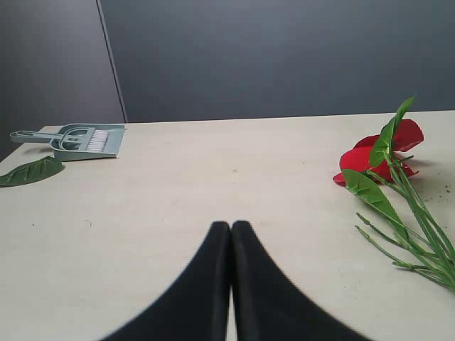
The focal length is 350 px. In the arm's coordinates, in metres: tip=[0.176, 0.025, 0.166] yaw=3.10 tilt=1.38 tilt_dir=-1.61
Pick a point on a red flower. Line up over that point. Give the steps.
Red flower: at (408, 136)
Going straight down, the gripper lands: below the picture
Error right in the picture ≈ 0.238 m
Error up in the picture ≈ 0.331 m
Picture right, in the arm's axes = (cos(yaw), sin(yaw)) = (cos(3.10), sin(3.10)) = (-0.999, 0.042)
Picture up, in the arm's axes = (-sin(yaw), cos(yaw)) = (-0.042, -0.999)
Move = error right × picture right + error up × picture up = 0.238 × (-0.999, 0.042) + 0.331 × (-0.042, -0.999) = (-0.252, -0.321) m
Goal = tip + move = (0.176, 0.025) + (-0.252, -0.321) = (-0.076, -0.296) m
Length of the move = √((-0.252)² + (-0.321)²) = 0.408 m
Already lined up (within 0.02 m)? 0.408 ≥ 0.02, so no
